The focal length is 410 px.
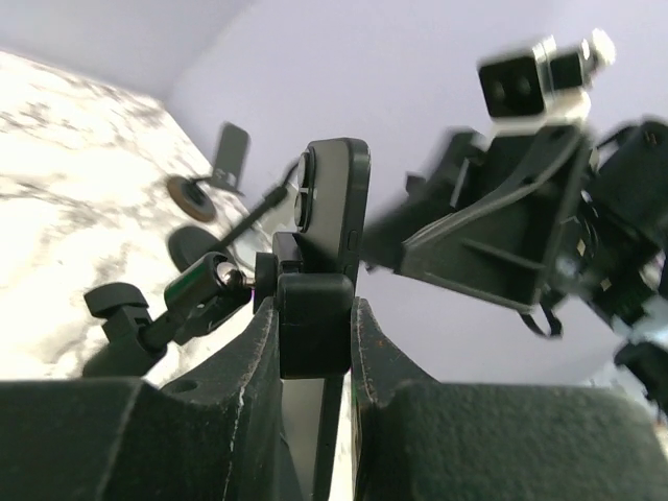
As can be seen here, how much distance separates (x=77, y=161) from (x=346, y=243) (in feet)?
1.52

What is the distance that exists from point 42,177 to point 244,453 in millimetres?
448

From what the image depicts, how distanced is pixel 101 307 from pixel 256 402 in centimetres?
21.6

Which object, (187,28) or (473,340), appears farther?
(473,340)

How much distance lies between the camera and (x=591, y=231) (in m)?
0.26

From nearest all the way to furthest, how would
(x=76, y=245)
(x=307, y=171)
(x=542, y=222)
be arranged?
1. (x=307, y=171)
2. (x=542, y=222)
3. (x=76, y=245)

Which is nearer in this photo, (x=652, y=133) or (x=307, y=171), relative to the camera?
(x=307, y=171)

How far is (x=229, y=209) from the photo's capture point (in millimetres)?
737

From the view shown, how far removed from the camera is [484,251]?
0.628 ft

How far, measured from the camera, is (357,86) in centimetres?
76.0

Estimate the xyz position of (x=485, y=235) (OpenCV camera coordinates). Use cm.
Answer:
(7.1, -1.0, 19.4)

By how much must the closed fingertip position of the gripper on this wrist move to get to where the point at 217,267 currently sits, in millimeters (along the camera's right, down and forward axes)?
(-46, -14, 30)

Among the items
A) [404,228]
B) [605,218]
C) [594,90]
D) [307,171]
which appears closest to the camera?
[307,171]

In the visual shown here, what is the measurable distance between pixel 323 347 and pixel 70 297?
306 millimetres

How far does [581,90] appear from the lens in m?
0.24

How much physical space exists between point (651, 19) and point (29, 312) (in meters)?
0.92

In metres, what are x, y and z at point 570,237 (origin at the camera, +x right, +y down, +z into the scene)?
(0.140, -0.011, 0.245)

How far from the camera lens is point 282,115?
79.3 cm

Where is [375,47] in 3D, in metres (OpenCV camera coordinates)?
(0.069, -0.380, 0.742)

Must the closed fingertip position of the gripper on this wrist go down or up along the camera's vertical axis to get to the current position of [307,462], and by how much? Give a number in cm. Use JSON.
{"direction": "down", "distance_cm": 6.3}

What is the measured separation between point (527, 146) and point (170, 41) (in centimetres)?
68.2

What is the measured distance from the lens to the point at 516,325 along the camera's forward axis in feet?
2.56

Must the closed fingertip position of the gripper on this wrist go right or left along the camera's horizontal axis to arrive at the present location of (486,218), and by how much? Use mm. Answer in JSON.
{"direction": "right", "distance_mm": 78}

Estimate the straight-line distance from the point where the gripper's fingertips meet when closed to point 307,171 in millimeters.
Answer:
58

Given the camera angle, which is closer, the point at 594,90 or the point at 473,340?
the point at 594,90

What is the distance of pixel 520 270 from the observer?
196mm

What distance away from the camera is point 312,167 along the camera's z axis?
165mm
